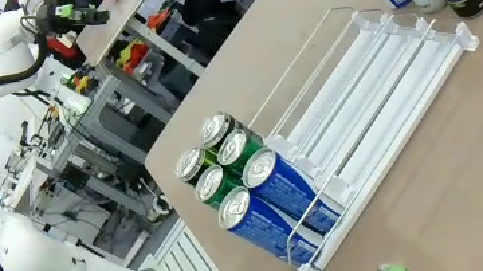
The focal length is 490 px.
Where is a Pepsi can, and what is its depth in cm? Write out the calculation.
Pixel: (244, 213)
Opposite edges: (257, 245), (279, 211)
Size in the image = √((279 - 257)² + (245 - 211)²) = 40 px
Real size ≈ 4.7 cm
Distance = focal length · real size / size in the image = 490 · 4.7 / 40 = 57.6 cm
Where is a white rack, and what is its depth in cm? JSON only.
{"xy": [352, 116], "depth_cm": 69.4}
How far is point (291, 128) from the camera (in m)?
0.796
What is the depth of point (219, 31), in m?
2.961
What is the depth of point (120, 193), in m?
2.793
